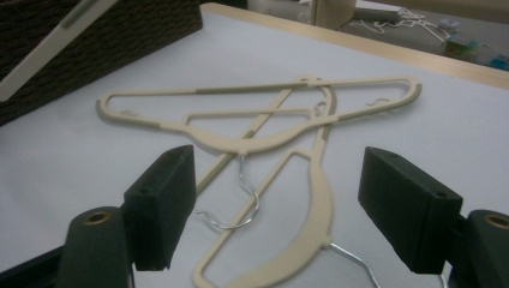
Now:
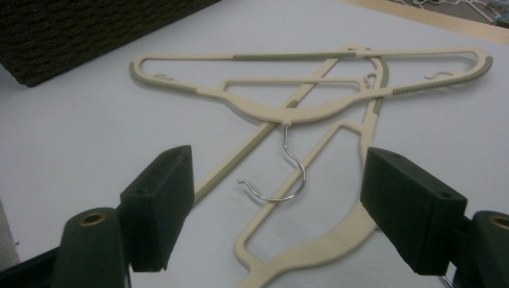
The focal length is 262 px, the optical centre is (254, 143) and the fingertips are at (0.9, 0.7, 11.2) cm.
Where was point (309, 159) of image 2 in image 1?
[263, 185]
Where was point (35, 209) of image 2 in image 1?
out of view
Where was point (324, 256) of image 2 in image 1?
[275, 277]
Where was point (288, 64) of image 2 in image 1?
[247, 96]
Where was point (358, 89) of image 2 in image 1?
[309, 117]
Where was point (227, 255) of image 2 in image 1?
[185, 283]
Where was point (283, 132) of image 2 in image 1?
[240, 162]
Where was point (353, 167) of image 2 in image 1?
[303, 192]
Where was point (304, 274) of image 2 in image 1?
out of view
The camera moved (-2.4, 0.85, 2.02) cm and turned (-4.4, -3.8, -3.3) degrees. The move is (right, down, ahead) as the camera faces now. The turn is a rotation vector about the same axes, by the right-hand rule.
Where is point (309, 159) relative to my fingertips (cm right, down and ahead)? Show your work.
In image 1: (263, 185)
Lens distortion: small
Without the rotation = (263, 185) rotated by (4.4, 3.8, 3.3) degrees = (278, 166)
Shift in x = 278 - 309 = -31 px
Pixels from centre = 278 - 254 = 24 px
Depth = (focal length · move right - pixels from centre · move ahead) / shift = (262 · (-2.4) - 24 · 2.02) / (-31) = (-628.8 - 48.48) / (-31) = -677.28 / (-31) = 21.8 cm
Right of the camera = (x - centre x) · depth / focal length = (309 - 254) · 21.8 / 262 = 4.6 cm
Down from the camera = (y - centre y) · depth / focal length = (159 - 143) · 21.8 / 262 = 1.3 cm
Offset = (right, down, depth) - fingertips = (4.6, 1.3, 21.8) - (0.9, 0.7, 11.2) = (3.7, 0.6, 10.6) cm
Between the fingers? no
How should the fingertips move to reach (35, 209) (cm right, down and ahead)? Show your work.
In image 1: out of view, so can't triangulate
Estimated depth ≈ 21.3 cm
Right of the camera ≈ -18.0 cm
Down from the camera ≈ 5.4 cm
Offset = (right, down, depth) - fingertips = (-18.0, 5.4, 21.3) - (0.9, 0.7, 11.2) = (-18.9, 4.7, 10.1) cm
Between the fingers? no
